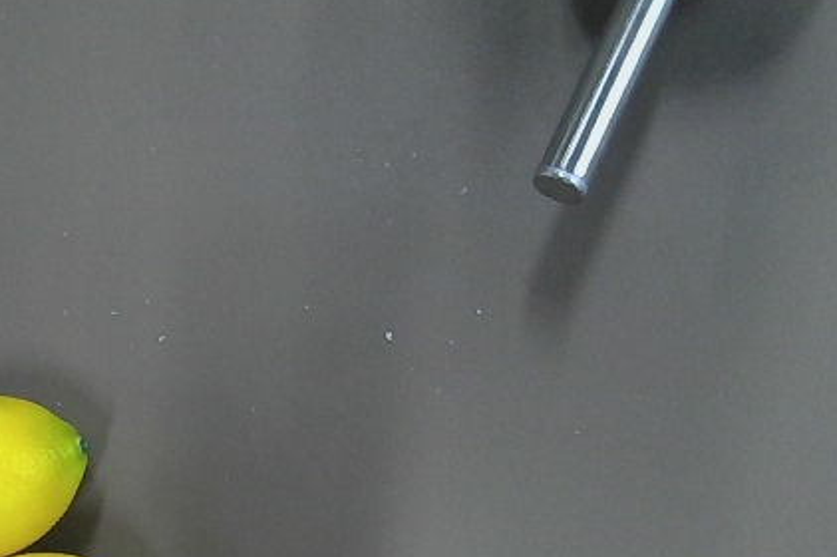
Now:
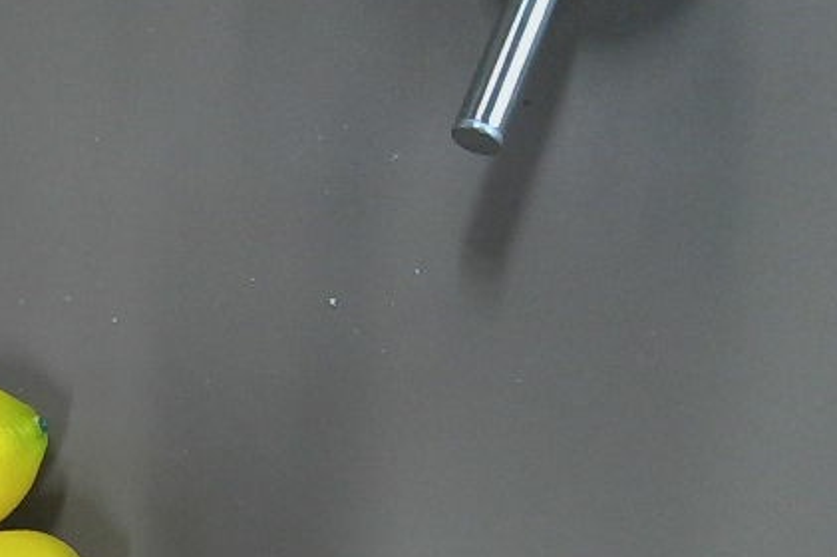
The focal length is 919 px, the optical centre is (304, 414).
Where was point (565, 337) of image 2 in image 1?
[628, 390]
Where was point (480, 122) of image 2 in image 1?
[564, 171]
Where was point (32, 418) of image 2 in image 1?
[74, 439]
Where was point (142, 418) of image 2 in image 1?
[183, 442]
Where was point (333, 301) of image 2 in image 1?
[389, 335]
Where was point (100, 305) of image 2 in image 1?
[146, 322]
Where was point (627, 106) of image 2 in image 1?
[709, 155]
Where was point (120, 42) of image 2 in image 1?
[182, 49]
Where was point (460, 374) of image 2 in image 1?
[516, 421]
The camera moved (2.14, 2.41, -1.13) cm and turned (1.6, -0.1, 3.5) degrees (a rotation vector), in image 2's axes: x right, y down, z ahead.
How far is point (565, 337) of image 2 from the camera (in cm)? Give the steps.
Same point in image 1: (628, 390)
Lens distortion: small
With the camera's turn undone = (628, 390) rotated by (-1.6, 0.1, -3.5) degrees = (628, 396)
Disparity in x = 628 - 565 = 63 px
Pixels from centre = 628 - 304 = 324 px
Depth = (focal length · move right - pixels from centre · move ahead) / disparity = (919 · 2.14 - 324 · (-1.13)) / 63 = (1966.66 - (-366.12)) / 63 = 2332.78 / 63 = 37.0 cm
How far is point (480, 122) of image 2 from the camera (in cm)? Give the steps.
Same point in image 1: (564, 171)
Lens distortion: small
With the camera's turn undone = (564, 171) rotated by (-1.6, 0.1, -3.5) degrees = (549, 183)
Disparity in x = 549 - 480 = 69 px
Pixels from centre = 549 - 304 = 245 px
Depth = (focal length · move right - pixels from centre · move ahead) / disparity = (919 · 2.14 - 245 · (-1.13)) / 69 = (1966.66 - (-276.85)) / 69 = 2243.51 / 69 = 32.5 cm
